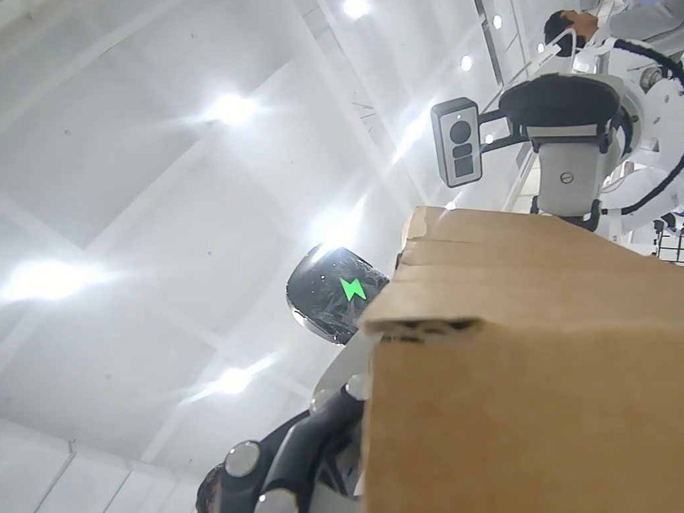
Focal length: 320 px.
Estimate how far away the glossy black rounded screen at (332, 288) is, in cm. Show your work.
True size ≈ 16.3 cm
Edge pixels: (307, 329), (355, 253)
Apparent size = √((355 - 307)² + (329 - 253)²) = 90 px
Depth = focal length × true size / apparent size = 320 × 16.3 / 90 = 58.0 cm
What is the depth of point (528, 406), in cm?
5.4
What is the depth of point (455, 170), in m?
0.28
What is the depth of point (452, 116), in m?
0.25
